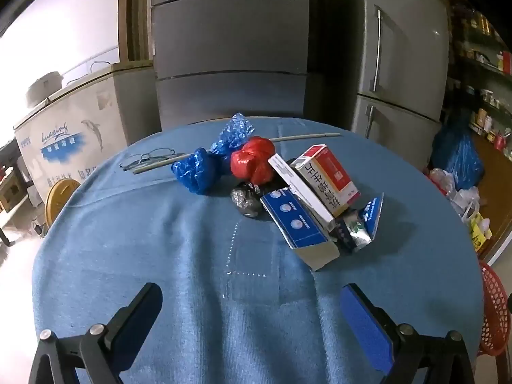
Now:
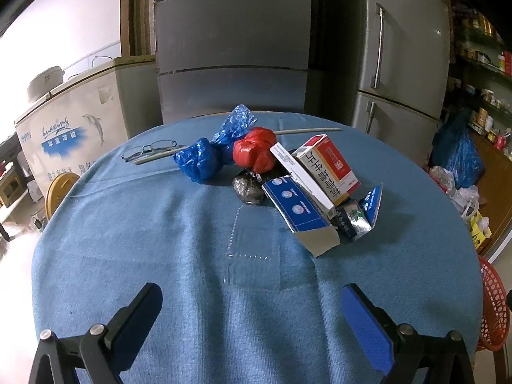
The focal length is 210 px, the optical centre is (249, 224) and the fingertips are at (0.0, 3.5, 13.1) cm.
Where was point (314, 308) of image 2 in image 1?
[314, 323]
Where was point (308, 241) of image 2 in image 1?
[307, 256]
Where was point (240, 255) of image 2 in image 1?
[239, 271]
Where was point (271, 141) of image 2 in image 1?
[269, 152]
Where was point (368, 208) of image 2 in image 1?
[368, 219]
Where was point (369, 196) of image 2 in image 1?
[369, 207]
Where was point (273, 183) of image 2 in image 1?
[271, 196]
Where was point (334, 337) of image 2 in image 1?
[333, 352]
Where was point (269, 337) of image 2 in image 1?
[268, 353]
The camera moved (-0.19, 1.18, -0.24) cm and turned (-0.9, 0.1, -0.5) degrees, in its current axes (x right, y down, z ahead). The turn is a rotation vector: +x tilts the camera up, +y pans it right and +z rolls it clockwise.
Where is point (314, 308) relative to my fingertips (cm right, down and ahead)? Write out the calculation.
Match in image 1: (314, 323)
Lens distortion: too large to triangulate
Estimated depth: about 17.7 cm
Right of the camera: about 6.1 cm
Down from the camera: about 7.8 cm
Offset = (right, down, depth) - fingertips = (6.1, 7.8, 17.7) - (0.0, 3.5, 13.1) = (6.1, 4.3, 4.6) cm
Would the fingertips close on that exact spot? no
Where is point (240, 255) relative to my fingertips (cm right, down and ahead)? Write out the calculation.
Match in image 1: (239, 271)
Lens distortion: small
Corrected for the turn = (239, 271) rotated by (0.9, -0.1, 0.5) degrees = (238, 267)
Parallax in y = 267 - 255 = 12 px
Pixels from centre = 267 - 224 = 43 px
Depth = (focal length * move down - pixels from centre * move ahead) / parallax = (210 * 1.18 - 43 * (-0.24)) / 12 = (247.8 - (-10.32)) / 12 = 258.12 / 12 = 21.5 cm
Right of the camera = (x - centre x) * depth / focal length = (240 - 249) * 21.5 / 210 = -0.9 cm
Down from the camera = (y - centre y) * depth / focal length = (255 - 224) * 21.5 / 210 = 3.2 cm
Offset = (right, down, depth) - fingertips = (-0.9, 3.2, 21.5) - (0.0, 3.5, 13.1) = (-0.9, -0.3, 8.4) cm
Would the fingertips close on that exact spot? no
